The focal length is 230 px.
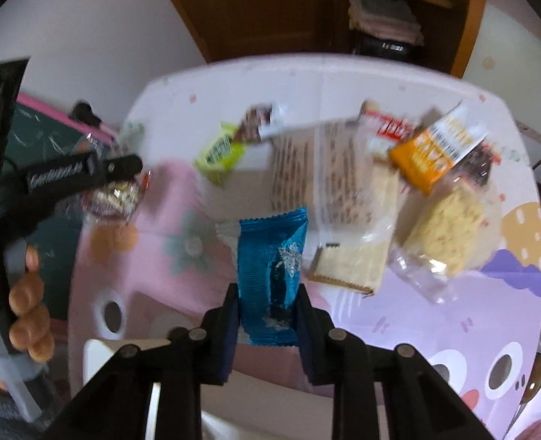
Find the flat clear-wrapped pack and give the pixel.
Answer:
[326, 174]

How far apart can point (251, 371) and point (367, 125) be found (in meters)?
0.263

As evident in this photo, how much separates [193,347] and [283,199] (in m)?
0.121

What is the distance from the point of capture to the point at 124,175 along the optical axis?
0.143 metres

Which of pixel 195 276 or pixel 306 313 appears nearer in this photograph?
pixel 306 313

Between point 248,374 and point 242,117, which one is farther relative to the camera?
point 242,117

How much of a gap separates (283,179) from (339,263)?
0.078m

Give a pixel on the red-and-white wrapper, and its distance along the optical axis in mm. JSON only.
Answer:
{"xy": [389, 126], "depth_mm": 201}

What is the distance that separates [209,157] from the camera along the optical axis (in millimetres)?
229

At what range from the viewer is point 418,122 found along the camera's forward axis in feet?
0.671

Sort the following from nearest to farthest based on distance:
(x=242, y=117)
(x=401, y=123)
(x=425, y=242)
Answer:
1. (x=425, y=242)
2. (x=401, y=123)
3. (x=242, y=117)

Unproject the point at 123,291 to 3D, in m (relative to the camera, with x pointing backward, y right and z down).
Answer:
(-0.224, -0.174, 0.083)

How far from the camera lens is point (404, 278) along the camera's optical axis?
0.548 feet

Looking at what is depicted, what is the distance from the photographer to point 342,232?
6.21 inches

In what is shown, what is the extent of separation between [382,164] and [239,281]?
0.540ft

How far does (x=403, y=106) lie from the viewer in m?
0.216

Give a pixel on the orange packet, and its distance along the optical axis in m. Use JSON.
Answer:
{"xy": [429, 151], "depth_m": 0.163}

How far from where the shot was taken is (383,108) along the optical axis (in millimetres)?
221

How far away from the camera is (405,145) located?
0.570ft

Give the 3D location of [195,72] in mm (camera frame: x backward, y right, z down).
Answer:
(-320, -125, -253)
